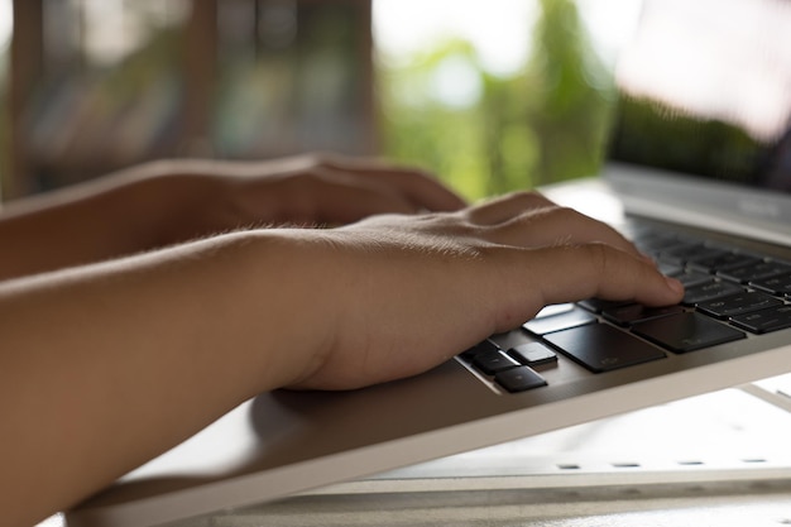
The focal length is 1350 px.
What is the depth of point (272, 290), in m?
0.29
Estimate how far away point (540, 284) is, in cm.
32.8
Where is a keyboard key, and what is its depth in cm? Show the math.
Position in the image: (603, 348)
Opposite edges: (545, 339), (665, 355)
Apparent size = √((665 − 545)² + (355 − 339)²) = 121 px
Physical size ≈ 2.8 cm
Depth = focal length × physical size / apparent size = 1350 × 2.8 / 121 = 31.2 cm
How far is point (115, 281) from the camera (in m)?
0.28
